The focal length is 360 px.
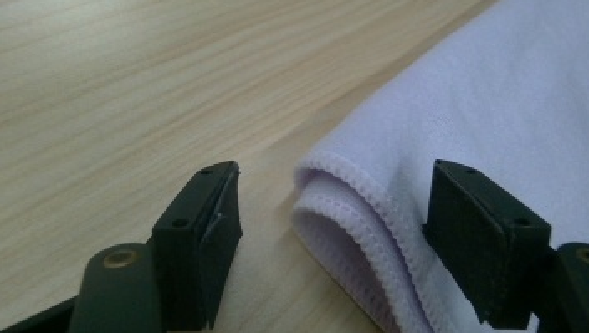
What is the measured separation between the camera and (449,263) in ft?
0.283

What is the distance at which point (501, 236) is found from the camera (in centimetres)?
6.8

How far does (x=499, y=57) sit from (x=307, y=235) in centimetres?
14.0

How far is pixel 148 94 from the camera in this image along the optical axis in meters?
0.133

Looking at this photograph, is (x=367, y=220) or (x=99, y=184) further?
(x=99, y=184)

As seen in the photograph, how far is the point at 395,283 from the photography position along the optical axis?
8.9 centimetres

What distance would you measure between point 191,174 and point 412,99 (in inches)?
3.40

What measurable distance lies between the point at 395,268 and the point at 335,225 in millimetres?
19

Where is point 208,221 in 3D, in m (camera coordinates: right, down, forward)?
(-0.018, 0.011, 0.075)

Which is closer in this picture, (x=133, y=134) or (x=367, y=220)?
(x=367, y=220)

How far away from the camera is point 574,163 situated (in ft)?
0.531

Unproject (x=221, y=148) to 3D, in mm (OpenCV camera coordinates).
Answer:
(-26, -7, 130)

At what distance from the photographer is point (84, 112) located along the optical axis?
0.403 feet

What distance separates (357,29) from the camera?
18.1 cm

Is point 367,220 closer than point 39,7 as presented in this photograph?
Yes

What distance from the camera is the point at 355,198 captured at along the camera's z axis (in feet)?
0.299

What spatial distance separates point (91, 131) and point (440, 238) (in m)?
0.112
